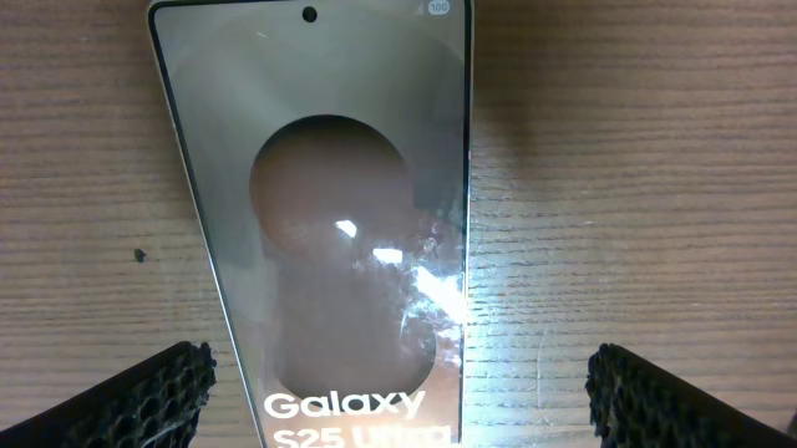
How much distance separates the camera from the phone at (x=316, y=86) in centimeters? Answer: 10.1
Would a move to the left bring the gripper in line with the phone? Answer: Yes
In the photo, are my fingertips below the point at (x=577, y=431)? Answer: No
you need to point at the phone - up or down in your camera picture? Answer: up
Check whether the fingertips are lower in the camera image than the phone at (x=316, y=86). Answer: Yes
